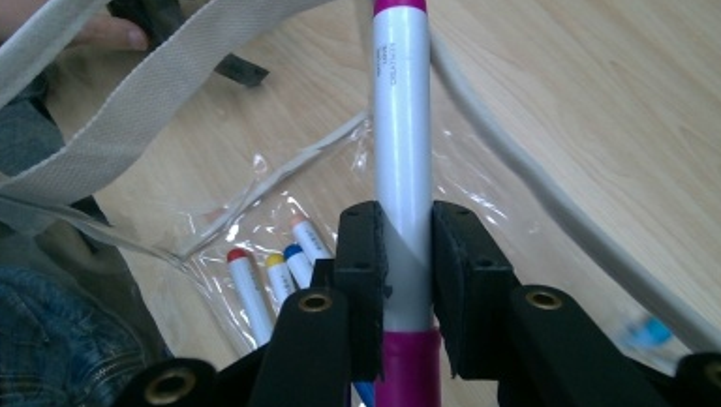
Q: Tell me the distance from the viewpoint to the point at <474, 334>. I need it in cm.
A: Roughly 7.7 centimetres
Q: Need the farther of the point at <154, 316> and the point at <27, 276> from the camera.
A: The point at <27, 276>
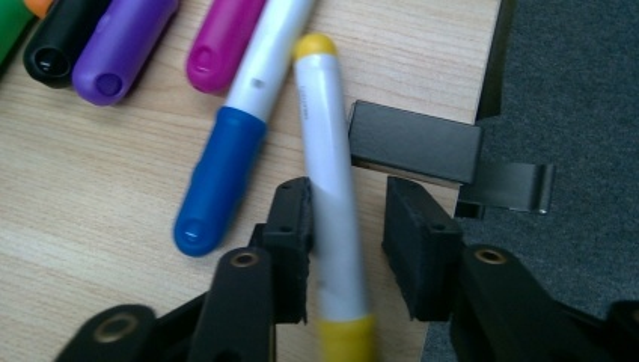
Q: Tell me the distance from the viewpoint to the point at <359, 276>. I need it in cm.
A: Roughly 9.8 centimetres
Q: Need the farther of the point at <169, 174> and the point at <596, 281> from the camera.
A: The point at <596, 281>
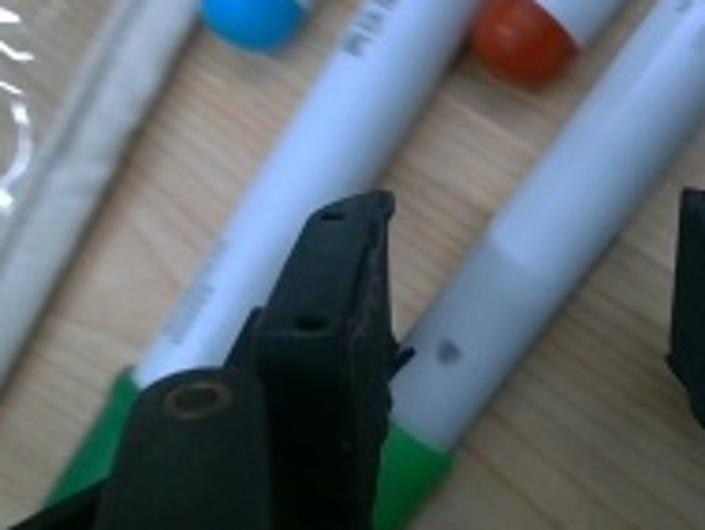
Q: Tell me the distance from the viewpoint to the point at <46, 147>. I need it in cm.
A: Roughly 13.5 centimetres
Q: Need the farther of the point at <647, 390> and the point at <27, 91> from the camera.
A: The point at <27, 91>
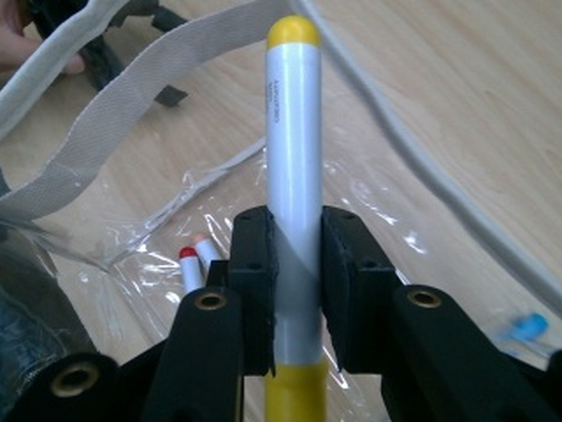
Q: Tell me the distance from the viewpoint to the point at <297, 83>. I need it in cm.
A: Roughly 11.6 centimetres
Q: Need the farther of the point at <508, 275> and the point at <518, 41> from the camera.
A: The point at <518, 41>
